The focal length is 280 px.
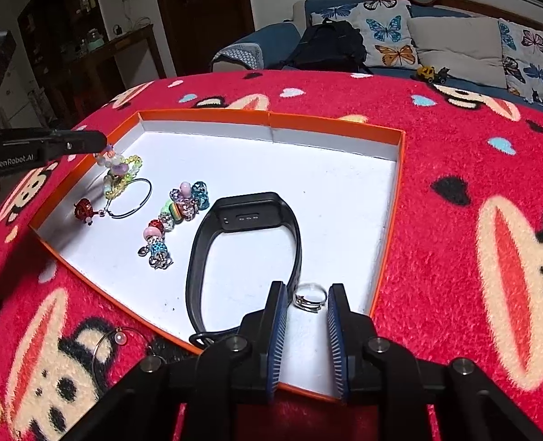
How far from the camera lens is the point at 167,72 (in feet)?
7.436

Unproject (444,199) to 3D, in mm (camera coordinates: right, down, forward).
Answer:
(127, -15, 178)

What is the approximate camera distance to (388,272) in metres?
0.152

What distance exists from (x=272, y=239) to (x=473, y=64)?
1.627 metres

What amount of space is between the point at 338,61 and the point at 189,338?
1.330 meters

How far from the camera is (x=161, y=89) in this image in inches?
18.25

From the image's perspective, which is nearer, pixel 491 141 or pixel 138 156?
pixel 491 141

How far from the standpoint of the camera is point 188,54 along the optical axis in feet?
7.031

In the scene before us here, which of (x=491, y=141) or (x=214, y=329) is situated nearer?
(x=214, y=329)

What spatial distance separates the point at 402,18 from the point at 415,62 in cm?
28.4

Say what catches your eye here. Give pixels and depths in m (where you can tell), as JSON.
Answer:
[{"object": "pearl", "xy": [120, 337], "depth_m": 0.148}, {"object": "blanket", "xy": [509, 174], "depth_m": 0.178}, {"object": "small silver ring", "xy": [311, 294]}, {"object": "red charm", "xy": [84, 209], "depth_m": 0.221}, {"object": "wire hoop", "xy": [133, 200]}]

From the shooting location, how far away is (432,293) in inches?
5.37

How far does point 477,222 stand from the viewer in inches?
6.24

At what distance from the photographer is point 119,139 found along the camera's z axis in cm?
28.6

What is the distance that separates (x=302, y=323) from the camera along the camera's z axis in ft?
0.459

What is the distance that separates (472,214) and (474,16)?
1.767 m

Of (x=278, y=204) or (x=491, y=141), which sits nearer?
(x=278, y=204)

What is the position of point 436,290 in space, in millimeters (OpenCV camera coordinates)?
(94, 41, 137)
